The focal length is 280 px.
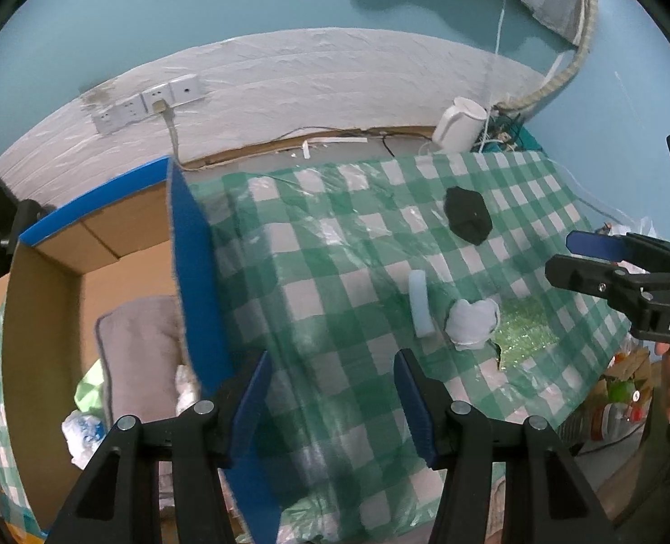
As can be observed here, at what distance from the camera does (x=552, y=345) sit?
271 mm

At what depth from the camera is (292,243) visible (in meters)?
0.275

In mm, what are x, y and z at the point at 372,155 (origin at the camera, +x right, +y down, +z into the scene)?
(127, -397, 884)

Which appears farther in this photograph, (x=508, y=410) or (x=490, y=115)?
(x=490, y=115)

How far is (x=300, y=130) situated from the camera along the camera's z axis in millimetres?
827

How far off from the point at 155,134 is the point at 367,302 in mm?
804

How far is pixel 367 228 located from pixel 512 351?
21.9 cm

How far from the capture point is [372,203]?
321mm

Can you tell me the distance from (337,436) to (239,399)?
0.159 metres

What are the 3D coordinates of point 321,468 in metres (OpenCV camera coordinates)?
(-0.011, 0.164, 0.190)

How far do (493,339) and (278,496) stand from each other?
0.270 meters

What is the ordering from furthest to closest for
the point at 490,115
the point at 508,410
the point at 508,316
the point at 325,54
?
the point at 490,115, the point at 325,54, the point at 508,316, the point at 508,410

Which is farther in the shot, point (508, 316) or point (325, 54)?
point (325, 54)

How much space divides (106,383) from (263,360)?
211mm

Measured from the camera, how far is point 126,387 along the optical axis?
17.2 centimetres

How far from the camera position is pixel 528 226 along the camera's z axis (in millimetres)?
360

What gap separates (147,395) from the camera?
0.557ft

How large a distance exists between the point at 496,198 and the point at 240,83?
0.687m

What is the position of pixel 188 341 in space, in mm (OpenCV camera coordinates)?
(-79, 37, 131)

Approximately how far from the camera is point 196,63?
1.615ft

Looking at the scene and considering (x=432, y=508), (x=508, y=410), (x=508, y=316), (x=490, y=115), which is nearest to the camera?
(x=432, y=508)

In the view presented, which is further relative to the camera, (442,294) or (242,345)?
(442,294)

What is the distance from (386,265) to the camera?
29.3 centimetres
